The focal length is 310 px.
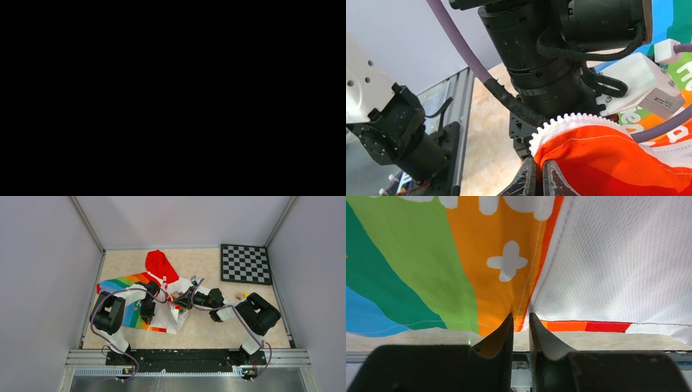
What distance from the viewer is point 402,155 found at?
0.42 meters

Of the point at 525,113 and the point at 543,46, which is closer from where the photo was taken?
the point at 543,46

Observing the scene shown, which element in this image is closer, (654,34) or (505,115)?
(654,34)

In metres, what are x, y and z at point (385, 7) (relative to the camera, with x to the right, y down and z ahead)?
(-0.265, -0.181, 0.655)

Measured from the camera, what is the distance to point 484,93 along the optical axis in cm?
60.1

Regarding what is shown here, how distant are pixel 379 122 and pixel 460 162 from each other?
137 millimetres

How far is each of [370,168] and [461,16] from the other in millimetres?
356

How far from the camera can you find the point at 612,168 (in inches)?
5.53

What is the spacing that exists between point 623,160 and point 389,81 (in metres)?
0.34

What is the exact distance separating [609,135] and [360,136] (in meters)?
0.36

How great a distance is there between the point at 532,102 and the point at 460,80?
475 millimetres

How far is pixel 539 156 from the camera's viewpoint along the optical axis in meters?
0.13

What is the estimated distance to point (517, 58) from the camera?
0.758 feet

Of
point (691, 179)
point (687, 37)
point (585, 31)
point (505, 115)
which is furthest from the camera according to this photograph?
point (505, 115)

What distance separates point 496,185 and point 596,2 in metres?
0.28

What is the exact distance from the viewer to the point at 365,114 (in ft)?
1.23

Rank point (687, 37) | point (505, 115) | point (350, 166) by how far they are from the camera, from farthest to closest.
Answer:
point (350, 166), point (505, 115), point (687, 37)

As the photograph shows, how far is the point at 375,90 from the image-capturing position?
0.39 metres

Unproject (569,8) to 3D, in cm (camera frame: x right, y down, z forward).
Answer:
(3.3, -5.7, 19.4)

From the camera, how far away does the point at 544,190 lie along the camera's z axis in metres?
0.10

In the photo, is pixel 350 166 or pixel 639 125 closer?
pixel 639 125

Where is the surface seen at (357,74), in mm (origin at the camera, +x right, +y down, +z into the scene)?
(-182, -26, 366)

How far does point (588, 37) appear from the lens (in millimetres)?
199
